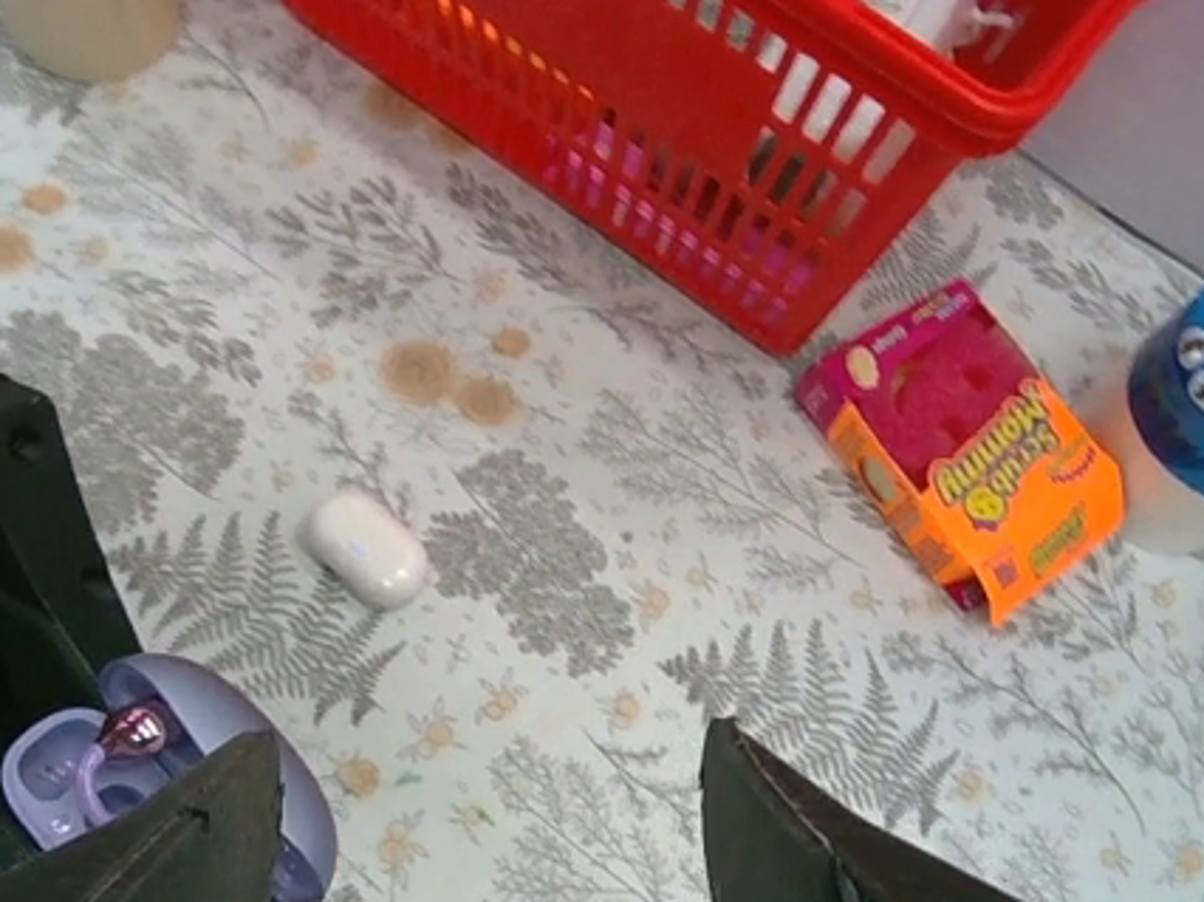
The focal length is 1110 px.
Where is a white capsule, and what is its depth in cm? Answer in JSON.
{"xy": [366, 547], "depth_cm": 54.7}
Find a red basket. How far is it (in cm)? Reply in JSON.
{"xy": [727, 91], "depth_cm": 47.4}
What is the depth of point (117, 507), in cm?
56.8
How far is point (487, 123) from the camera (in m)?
0.623
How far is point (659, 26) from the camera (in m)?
0.467
